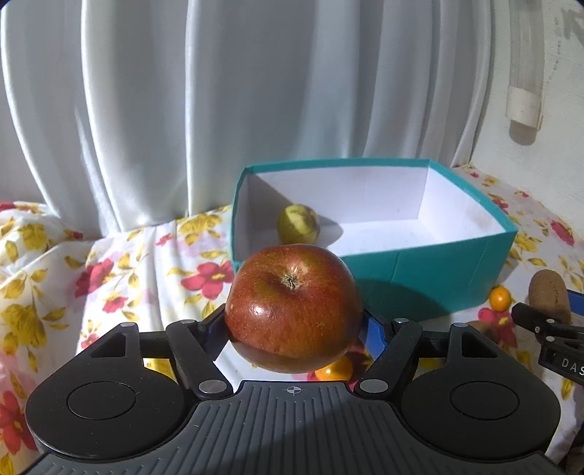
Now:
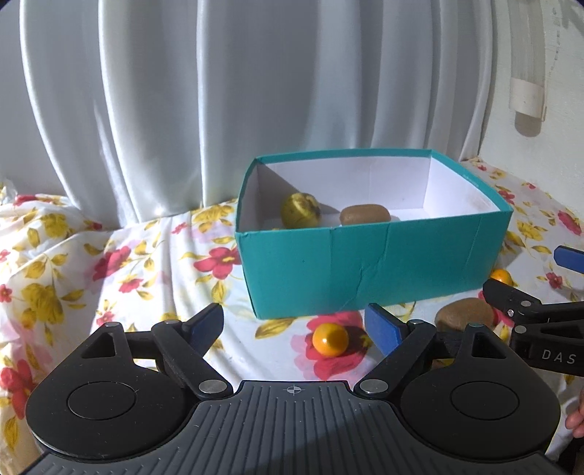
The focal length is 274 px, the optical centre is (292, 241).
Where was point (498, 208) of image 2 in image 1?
[501, 226]
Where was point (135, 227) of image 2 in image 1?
[117, 236]
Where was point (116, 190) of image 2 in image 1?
[97, 197]
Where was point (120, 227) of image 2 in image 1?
[102, 236]
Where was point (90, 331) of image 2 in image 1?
[76, 353]
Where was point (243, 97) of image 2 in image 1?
[233, 99]
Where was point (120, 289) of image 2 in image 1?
[104, 309]
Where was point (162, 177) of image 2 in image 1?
[145, 185]
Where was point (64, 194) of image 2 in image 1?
[42, 201]
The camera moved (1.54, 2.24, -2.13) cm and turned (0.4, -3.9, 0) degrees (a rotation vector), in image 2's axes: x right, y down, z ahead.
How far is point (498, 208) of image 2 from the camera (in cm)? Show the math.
Same point in image 1: (501, 226)
Lens distortion: too large to triangulate
Depth by eye: about 24.2 cm
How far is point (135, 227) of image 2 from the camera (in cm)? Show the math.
Same point in image 1: (117, 236)
Lens distortion: too large to triangulate
Depth by eye: about 45.7 cm
